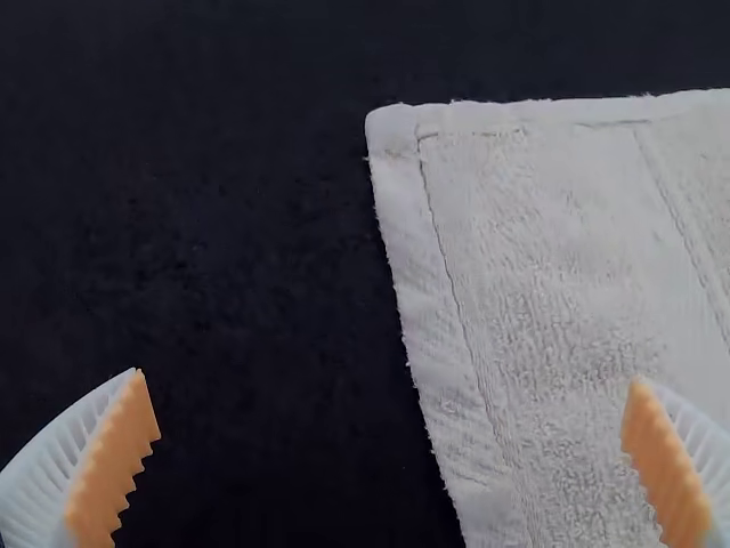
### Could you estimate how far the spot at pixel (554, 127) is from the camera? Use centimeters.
16.7 centimetres

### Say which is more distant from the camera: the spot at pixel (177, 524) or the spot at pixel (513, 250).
the spot at pixel (513, 250)

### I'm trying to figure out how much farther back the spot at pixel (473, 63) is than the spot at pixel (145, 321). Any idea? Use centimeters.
4.0 centimetres

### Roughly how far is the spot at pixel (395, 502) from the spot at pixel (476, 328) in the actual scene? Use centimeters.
4.4 centimetres

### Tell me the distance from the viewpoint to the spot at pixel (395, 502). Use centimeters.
12.5 centimetres

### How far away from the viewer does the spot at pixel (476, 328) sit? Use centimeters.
14.2 centimetres

